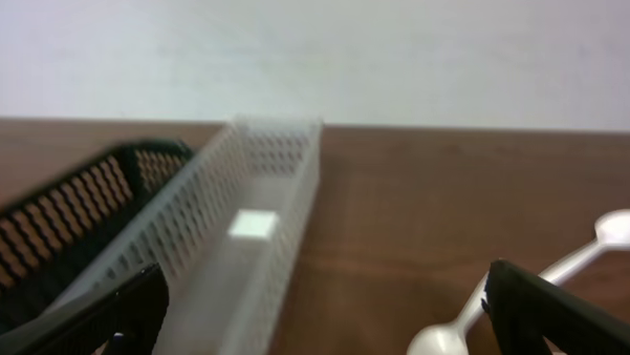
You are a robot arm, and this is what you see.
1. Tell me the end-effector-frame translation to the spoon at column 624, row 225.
0.315m to the right, 0.131m down and 0.223m forward
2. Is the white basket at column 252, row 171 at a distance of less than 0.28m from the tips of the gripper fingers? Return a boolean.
false
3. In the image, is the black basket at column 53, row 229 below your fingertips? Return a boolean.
false
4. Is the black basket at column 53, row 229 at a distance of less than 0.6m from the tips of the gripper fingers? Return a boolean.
true
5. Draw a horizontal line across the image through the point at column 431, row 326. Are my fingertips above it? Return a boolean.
true
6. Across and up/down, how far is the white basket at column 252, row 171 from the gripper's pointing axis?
0.101m to the left and 0.143m down
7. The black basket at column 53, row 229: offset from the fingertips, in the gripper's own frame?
0.284m to the left, 0.140m down and 0.223m forward
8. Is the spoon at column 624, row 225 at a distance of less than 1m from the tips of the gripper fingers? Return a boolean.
true
